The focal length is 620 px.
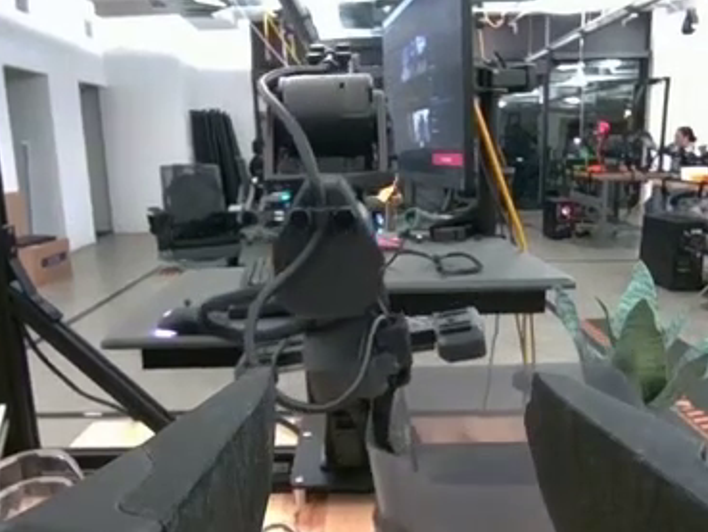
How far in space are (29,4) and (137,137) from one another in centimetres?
131.7

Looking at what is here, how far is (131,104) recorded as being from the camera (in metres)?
5.551

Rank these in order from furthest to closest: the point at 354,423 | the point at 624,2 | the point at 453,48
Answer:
the point at 624,2 → the point at 453,48 → the point at 354,423

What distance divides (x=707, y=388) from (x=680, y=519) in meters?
3.295

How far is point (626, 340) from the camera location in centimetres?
54.0

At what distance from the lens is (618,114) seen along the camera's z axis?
203.44 inches

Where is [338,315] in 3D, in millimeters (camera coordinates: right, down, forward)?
(-9, 28, 351)

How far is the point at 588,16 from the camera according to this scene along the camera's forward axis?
5176 mm

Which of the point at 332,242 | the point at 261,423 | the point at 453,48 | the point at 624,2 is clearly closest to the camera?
the point at 261,423

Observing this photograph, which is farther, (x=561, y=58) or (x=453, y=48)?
(x=561, y=58)

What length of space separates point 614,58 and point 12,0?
4.934 m

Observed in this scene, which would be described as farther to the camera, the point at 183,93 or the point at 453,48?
the point at 183,93

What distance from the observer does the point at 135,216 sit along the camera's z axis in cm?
570.4

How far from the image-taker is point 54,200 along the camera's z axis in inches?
210.14

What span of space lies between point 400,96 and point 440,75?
24.8cm

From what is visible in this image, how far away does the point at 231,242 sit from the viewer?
3775mm

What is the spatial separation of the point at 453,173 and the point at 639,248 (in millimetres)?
4558

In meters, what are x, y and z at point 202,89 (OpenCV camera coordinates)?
(-1.334, -1.547, 5.474)

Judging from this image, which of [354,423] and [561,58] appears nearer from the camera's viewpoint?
[354,423]

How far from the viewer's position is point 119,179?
5.692 m

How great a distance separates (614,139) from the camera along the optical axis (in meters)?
5.128

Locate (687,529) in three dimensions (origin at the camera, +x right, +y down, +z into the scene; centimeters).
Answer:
(3.5, 2.8, 6.4)

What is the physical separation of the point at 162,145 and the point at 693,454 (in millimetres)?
5888
